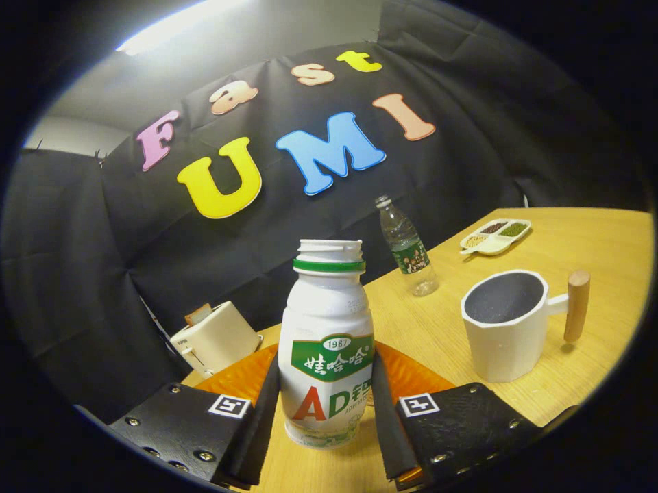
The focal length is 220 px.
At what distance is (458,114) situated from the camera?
2.369 feet

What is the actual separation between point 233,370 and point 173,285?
2.740 feet

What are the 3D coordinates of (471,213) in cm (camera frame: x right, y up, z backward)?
(58.2, 16.0, -78.3)

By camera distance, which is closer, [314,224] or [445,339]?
[445,339]

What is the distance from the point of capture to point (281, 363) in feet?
0.341

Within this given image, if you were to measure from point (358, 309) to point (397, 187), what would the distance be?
75.8cm

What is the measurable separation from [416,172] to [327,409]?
0.870m

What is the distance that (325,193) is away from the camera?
29.66 inches

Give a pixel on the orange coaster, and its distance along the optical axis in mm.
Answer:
(412, 376), 87 mm

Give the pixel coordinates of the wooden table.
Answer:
[590, 239]

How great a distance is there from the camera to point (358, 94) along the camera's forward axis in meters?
0.748

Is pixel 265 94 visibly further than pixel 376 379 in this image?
Yes

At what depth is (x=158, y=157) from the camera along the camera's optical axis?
697mm

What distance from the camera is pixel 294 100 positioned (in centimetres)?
73.7

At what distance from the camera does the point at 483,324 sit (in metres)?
0.109

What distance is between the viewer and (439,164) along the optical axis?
2.521 ft

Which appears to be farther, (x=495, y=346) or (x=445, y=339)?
(x=445, y=339)

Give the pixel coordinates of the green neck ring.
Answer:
(329,267)

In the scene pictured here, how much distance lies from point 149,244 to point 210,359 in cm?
66.6

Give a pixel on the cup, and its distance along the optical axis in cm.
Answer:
(506, 326), 9.6 cm

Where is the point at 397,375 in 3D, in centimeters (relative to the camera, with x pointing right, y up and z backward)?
(3.4, -7.3, -9.0)
